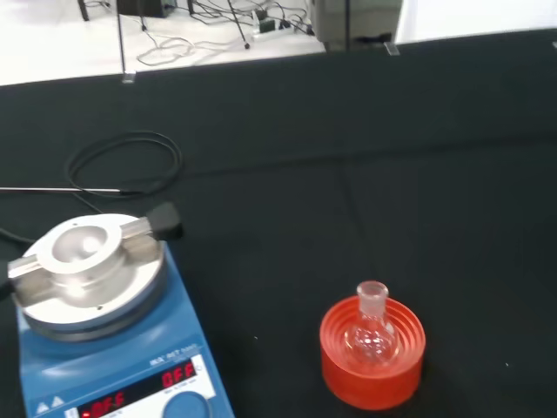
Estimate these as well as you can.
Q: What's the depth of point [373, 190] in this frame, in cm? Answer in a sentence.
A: The camera is separated from point [373, 190] by 71.5 cm.
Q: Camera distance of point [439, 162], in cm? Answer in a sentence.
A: From the lens, point [439, 162] is about 75.2 cm away.
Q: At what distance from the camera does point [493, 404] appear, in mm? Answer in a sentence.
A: From where the picture was taken, point [493, 404] is about 485 mm away.
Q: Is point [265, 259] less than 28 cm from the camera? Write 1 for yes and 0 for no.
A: 0
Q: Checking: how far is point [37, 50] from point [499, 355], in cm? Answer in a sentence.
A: In the real scene, point [37, 50] and point [499, 355] are separated by 292.2 cm, point to point.
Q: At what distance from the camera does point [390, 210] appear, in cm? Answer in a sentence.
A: Point [390, 210] has a depth from the camera of 68.5 cm.
